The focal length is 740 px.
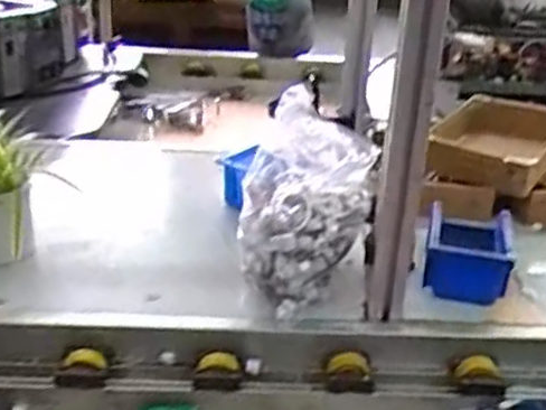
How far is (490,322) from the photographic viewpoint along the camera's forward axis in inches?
34.48

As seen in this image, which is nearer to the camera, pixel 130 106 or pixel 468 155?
pixel 468 155

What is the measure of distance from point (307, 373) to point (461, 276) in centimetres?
22.3

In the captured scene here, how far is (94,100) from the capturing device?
1.616 metres

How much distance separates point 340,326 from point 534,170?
398 mm

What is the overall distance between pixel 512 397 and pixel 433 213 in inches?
9.68

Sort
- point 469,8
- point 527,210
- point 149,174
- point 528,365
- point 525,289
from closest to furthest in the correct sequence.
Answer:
point 528,365
point 525,289
point 527,210
point 149,174
point 469,8

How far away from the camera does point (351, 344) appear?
2.814 feet

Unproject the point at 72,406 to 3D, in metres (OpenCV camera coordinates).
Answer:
(-0.222, 0.222, 0.834)

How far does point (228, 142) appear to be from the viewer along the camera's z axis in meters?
1.579

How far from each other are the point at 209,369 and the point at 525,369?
35.9 cm

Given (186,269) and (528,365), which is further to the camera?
(186,269)

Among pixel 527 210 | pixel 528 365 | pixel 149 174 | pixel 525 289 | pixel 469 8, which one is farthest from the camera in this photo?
pixel 469 8

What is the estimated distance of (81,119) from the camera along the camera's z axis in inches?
59.74

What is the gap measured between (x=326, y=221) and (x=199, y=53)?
3.533 feet

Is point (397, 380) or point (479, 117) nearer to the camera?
point (397, 380)

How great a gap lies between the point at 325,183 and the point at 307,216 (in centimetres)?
4.5

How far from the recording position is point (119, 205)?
148.8cm

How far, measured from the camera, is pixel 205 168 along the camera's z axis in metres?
1.497

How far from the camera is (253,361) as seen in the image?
2.784 feet

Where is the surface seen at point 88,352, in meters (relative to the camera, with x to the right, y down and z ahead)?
(-0.205, 0.164, 0.840)

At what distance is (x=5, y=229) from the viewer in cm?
103.2

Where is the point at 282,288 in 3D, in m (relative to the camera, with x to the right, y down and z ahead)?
(0.011, 0.097, 0.870)
